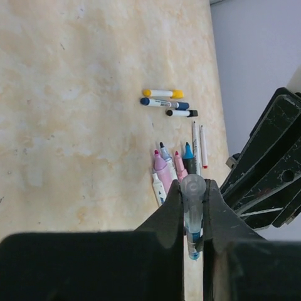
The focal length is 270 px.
Q1. Measure the translucent pen cap at (x=192, y=191) to the spot at (x=261, y=97), straight line. [millimeters]
A1. 671 mm

Q2. The translucent pen cap at (x=192, y=191) closer than 70 mm to the lens?
A2. no

Q3. Answer this for the image: the spot at (x=121, y=185) closer to the camera than the spot at (x=31, y=25)?
A3. no

Q4. farther from camera: the spot at (x=144, y=202) or the spot at (x=220, y=65)?
A4. the spot at (x=220, y=65)

